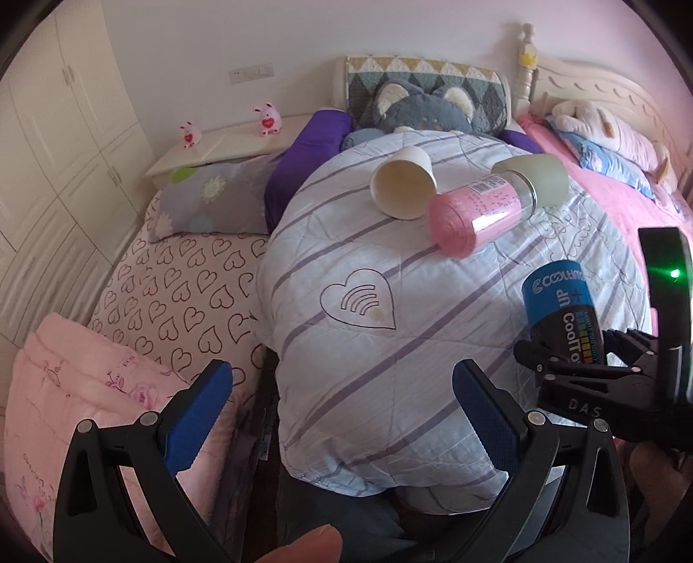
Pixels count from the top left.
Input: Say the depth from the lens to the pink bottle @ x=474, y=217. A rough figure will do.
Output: 21 cm
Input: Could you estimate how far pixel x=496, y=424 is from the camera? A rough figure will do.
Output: 7 cm
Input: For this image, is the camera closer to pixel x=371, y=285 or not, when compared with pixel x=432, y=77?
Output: yes
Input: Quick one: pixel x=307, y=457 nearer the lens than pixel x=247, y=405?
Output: yes
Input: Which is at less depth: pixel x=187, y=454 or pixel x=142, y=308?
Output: pixel x=187, y=454
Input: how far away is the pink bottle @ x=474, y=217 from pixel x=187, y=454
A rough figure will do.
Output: 25 cm
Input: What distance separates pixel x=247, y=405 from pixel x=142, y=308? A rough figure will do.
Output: 58 cm
